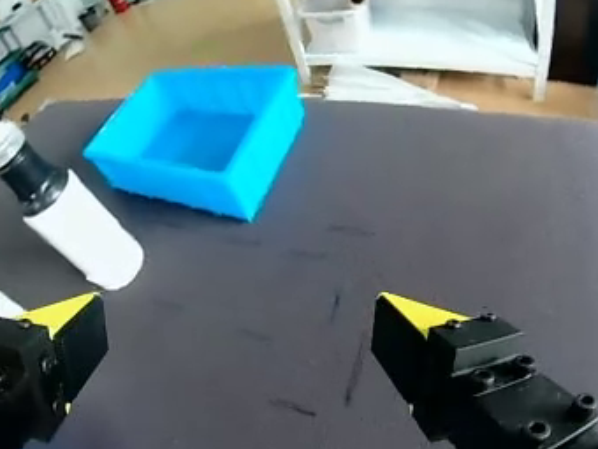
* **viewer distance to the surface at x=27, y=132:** 0.64 m.
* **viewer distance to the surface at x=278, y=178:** 0.39 m.
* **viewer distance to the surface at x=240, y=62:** 2.07 m.
